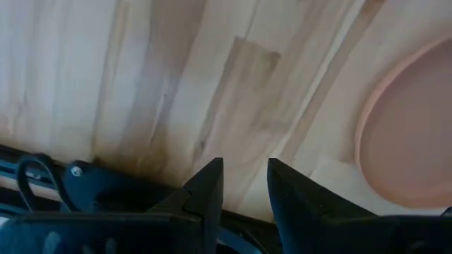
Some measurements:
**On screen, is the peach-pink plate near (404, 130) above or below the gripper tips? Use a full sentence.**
In the shot, the peach-pink plate near (404, 130) is above the gripper tips.

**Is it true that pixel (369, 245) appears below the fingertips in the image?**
Yes.

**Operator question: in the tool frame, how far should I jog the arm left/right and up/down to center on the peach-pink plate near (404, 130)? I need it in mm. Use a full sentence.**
It's 174 mm to the right and 27 mm down in the gripper's frame.

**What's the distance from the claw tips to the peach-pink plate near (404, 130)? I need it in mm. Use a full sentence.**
Measured at the fingertips, my distance to the peach-pink plate near (404, 130) is 217 mm.

